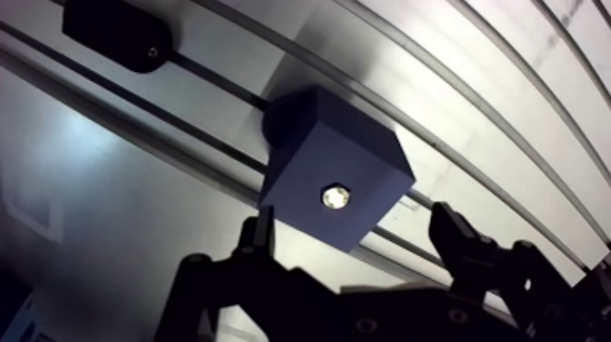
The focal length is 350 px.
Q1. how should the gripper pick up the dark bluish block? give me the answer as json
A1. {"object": "dark bluish block", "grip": "close the fingers on two opposite flat sides", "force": "gentle but firm", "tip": "line the fingers up with the sides before closing"}

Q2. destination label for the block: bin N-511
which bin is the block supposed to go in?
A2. it's supposed to go in bin N-511.

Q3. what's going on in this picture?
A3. a dark gripper is held over a bluish block with a shiny round spot in its face, sitting on a pale metallic surface with curved grooves.

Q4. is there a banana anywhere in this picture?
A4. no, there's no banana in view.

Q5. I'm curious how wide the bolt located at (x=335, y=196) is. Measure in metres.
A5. 0.018 m

